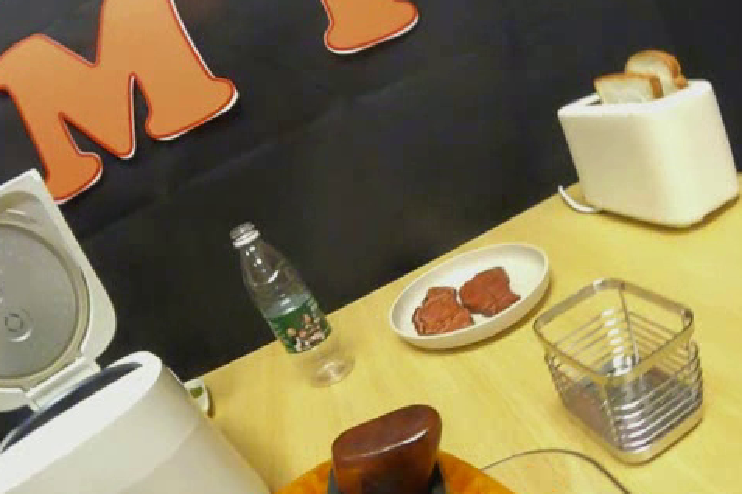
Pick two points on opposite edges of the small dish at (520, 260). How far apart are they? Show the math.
Real size ≈ 19.6 cm
Edge pixels: (391, 323), (549, 271)
Apparent size = √((549 − 391)² + (323 − 271)²) = 166 px
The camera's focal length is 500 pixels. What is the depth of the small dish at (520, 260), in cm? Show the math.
Distance from the camera = focal length × real size / apparent size = 500 × 19.6 / 166 = 59.0 cm
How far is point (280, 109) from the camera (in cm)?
69.9
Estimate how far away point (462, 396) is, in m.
0.408
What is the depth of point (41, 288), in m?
0.440
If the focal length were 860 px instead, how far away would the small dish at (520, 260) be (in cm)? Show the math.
Distance from the camera = focal length × real size / apparent size = 860 × 19.6 / 166 = 101.5 cm
